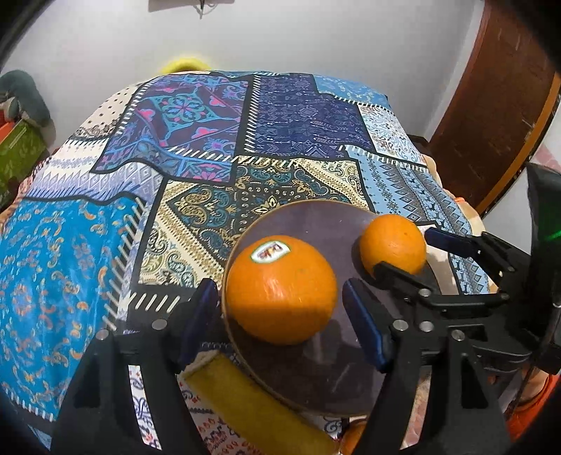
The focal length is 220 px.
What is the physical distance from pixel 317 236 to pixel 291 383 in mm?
125

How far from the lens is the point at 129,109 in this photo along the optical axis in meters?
0.231

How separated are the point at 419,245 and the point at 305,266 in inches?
4.46

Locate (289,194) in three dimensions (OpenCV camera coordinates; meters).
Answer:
(0.009, -0.034, 0.234)

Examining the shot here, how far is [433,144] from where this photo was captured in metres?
1.599

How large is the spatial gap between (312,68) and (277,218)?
47.87 inches

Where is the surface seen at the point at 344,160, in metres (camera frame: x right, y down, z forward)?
(0.085, -0.087, 0.271)

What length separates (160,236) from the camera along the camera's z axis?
0.170 m

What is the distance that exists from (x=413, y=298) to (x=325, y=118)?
30.4 centimetres

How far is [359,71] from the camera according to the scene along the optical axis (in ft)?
3.442

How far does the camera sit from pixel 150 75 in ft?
2.398

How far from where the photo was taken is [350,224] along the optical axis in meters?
0.203

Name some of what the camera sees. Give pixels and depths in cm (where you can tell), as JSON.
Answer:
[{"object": "dark brown plate", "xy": [309, 224], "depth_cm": 19.6}, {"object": "brown door", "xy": [491, 105]}, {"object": "sticker", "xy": [270, 252], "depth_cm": 11.5}, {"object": "plain orange", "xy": [393, 249], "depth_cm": 15.5}, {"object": "patchwork cloth", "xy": [175, 175], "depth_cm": 21.3}, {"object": "yellow strip", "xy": [252, 403], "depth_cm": 8.8}]

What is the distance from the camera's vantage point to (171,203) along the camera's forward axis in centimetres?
19.3

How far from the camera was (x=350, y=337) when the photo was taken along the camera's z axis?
14.2 cm

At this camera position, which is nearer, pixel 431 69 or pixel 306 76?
pixel 306 76

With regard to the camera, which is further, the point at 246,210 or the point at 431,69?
the point at 431,69

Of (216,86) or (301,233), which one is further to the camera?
(216,86)
